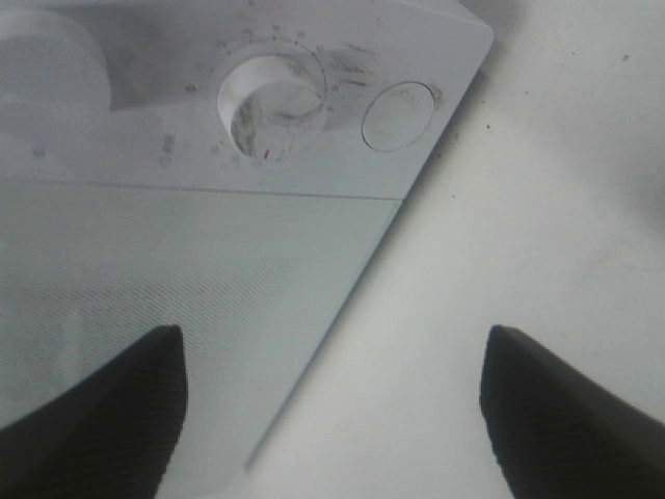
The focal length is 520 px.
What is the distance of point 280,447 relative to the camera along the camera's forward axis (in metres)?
0.426

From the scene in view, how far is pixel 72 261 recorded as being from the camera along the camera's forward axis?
0.220 meters

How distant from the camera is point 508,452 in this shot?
0.107 m

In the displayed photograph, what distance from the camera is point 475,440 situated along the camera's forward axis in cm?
24.9

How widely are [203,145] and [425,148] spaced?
0.350 ft

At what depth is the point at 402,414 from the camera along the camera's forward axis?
29.5 cm

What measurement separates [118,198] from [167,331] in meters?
0.111

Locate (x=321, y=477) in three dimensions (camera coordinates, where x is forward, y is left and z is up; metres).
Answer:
(0.370, 0.008, -0.176)

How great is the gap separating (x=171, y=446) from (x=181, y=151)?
0.119m

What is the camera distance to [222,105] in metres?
0.186

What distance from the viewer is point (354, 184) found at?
24.9 centimetres

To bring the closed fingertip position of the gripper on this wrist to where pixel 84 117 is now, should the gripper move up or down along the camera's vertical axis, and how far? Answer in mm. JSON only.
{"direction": "up", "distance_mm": 65}

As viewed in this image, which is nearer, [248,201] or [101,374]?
[101,374]

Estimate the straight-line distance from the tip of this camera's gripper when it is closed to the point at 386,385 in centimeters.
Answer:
20.1

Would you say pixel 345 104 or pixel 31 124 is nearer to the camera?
pixel 31 124

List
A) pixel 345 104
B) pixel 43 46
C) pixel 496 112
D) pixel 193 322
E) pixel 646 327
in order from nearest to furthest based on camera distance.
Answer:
1. pixel 43 46
2. pixel 646 327
3. pixel 345 104
4. pixel 496 112
5. pixel 193 322

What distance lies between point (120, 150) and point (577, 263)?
7.07 inches

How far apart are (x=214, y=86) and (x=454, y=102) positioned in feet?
0.361

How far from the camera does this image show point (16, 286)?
218 millimetres

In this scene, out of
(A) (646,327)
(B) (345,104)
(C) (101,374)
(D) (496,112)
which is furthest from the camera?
(D) (496,112)

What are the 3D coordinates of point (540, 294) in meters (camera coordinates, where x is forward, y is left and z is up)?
(0.220, -0.087, -0.028)

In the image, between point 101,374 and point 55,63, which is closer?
point 101,374

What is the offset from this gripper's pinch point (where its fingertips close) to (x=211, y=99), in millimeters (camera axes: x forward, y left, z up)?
(69, 44, 78)

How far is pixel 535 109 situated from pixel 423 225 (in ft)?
0.283

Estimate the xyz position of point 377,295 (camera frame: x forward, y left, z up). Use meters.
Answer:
(0.319, -0.028, -0.041)

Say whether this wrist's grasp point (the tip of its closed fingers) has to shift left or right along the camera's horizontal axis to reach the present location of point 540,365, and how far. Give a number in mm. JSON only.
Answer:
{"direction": "right", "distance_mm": 38}

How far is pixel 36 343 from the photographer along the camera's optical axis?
0.808 feet
